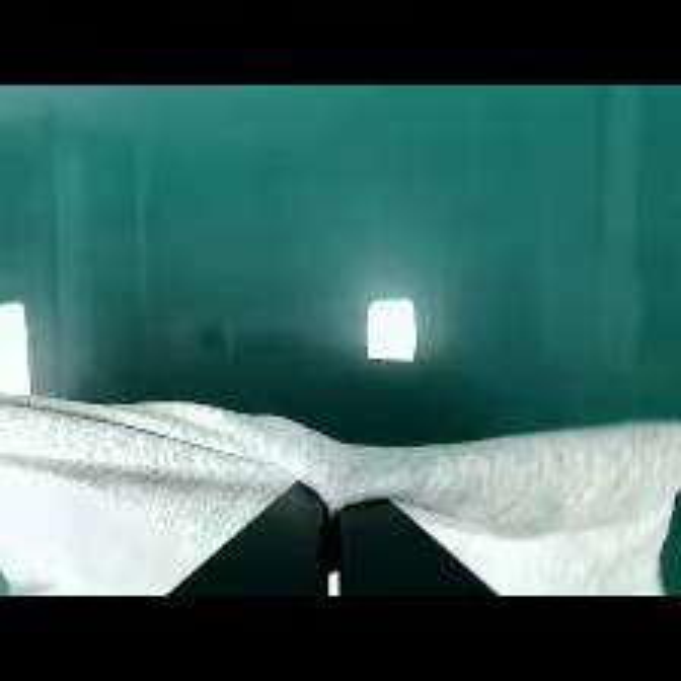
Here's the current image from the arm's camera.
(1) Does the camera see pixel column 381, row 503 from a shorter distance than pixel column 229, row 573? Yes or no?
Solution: no
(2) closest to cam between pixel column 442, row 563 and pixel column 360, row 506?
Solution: pixel column 442, row 563
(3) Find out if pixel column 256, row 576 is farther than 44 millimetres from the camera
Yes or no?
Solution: yes
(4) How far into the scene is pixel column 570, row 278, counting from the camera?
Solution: 279 millimetres
